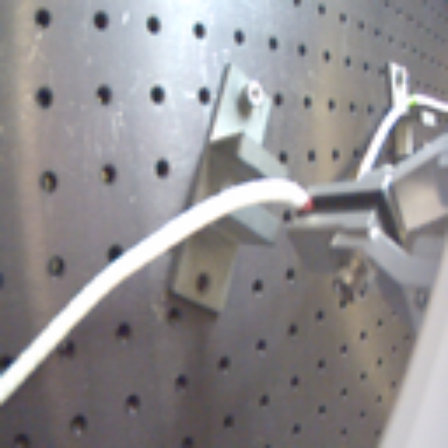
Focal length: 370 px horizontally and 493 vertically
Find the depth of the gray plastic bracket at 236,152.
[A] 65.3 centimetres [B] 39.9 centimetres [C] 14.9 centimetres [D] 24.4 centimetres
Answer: [C]
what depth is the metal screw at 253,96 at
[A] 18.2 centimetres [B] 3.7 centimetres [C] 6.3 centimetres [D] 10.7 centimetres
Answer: [A]
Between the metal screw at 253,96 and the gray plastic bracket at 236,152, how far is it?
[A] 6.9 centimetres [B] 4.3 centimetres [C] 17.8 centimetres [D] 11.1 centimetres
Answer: [B]
